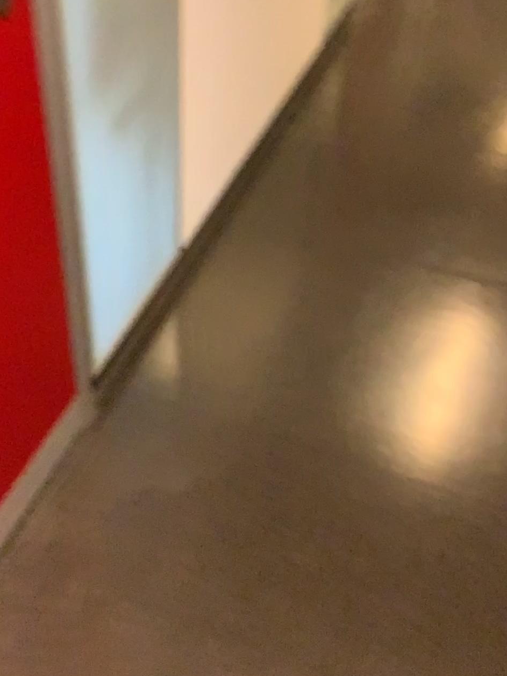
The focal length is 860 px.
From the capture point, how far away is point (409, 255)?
2.28 meters

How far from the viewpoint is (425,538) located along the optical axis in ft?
5.44

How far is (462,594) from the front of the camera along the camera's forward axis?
5.19 feet

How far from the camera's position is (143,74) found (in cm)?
163

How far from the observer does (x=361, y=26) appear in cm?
333

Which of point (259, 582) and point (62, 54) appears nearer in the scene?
point (62, 54)

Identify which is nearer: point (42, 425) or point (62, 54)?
point (62, 54)

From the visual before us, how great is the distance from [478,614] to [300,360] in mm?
667

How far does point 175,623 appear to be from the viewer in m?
1.51

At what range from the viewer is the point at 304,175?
99.9 inches

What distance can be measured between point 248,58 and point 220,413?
99 cm

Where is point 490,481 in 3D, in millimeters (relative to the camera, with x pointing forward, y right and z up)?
(1764, 473, -286)

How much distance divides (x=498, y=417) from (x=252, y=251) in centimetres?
76

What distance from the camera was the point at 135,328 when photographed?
1970 mm

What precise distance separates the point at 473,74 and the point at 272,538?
82.4 inches

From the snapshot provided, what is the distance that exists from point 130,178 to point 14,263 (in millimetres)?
440

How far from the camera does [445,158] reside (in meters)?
2.64

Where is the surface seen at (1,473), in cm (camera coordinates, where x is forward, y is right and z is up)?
(152, -44, -24)

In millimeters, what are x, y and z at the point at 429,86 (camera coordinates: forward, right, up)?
(2985, 615, 878)

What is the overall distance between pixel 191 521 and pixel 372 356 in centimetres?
60
